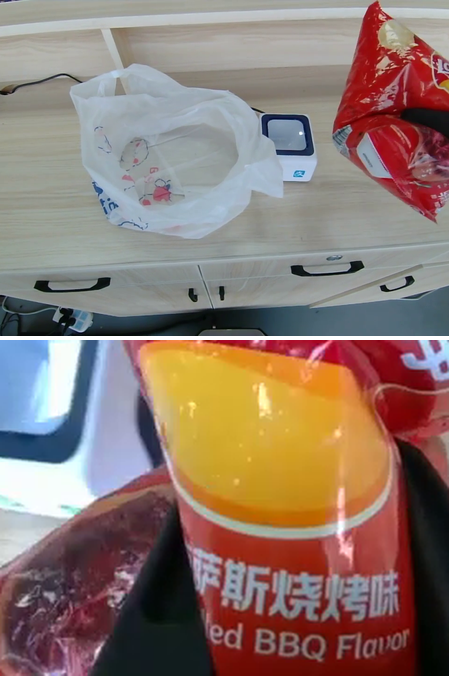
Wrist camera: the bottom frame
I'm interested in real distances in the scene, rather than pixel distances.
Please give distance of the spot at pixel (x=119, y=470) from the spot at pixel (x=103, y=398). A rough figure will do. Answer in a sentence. The segment joining the spot at pixel (x=119, y=470) and the spot at pixel (x=103, y=398) has a length of 3 centimeters.
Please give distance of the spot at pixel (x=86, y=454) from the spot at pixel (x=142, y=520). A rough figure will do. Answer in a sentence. The segment joining the spot at pixel (x=86, y=454) and the spot at pixel (x=142, y=520) has a length of 10 centimeters.
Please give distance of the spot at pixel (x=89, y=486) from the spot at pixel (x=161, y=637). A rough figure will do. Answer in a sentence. The segment joining the spot at pixel (x=89, y=486) and the spot at pixel (x=161, y=637) has a length of 15 centimeters.
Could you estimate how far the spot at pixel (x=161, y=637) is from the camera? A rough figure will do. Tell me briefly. The spot at pixel (x=161, y=637) sits 8 centimeters from the camera.
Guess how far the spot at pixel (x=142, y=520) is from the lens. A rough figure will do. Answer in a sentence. Along the camera's viewing axis, the spot at pixel (x=142, y=520) is 12 centimeters out.
